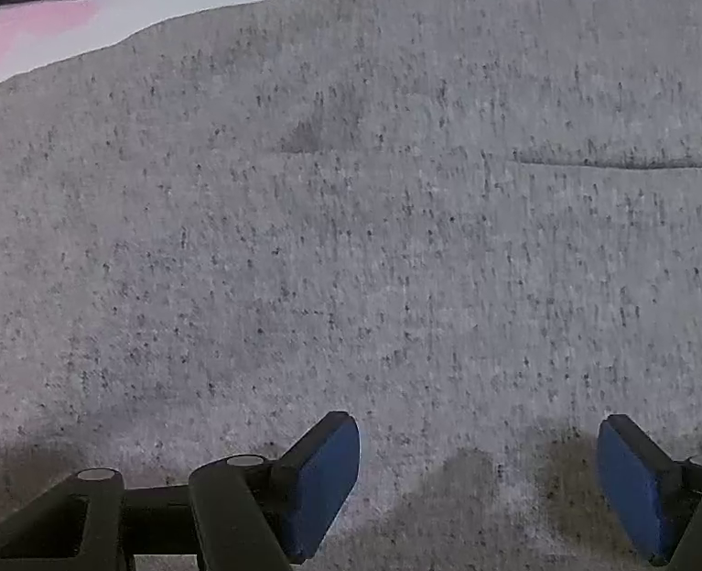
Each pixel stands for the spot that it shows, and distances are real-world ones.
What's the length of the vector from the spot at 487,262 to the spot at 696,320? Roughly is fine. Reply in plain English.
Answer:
They're about 8 cm apart.
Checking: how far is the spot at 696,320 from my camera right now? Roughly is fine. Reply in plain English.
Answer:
Roughly 23 cm.
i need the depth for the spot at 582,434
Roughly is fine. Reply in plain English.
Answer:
The camera is 22 cm from the spot at 582,434.
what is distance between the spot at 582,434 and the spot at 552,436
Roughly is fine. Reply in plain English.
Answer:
approx 1 cm
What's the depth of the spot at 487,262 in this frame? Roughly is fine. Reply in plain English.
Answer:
Around 27 cm.
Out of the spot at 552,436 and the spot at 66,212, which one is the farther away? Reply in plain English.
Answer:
The spot at 66,212 is further.
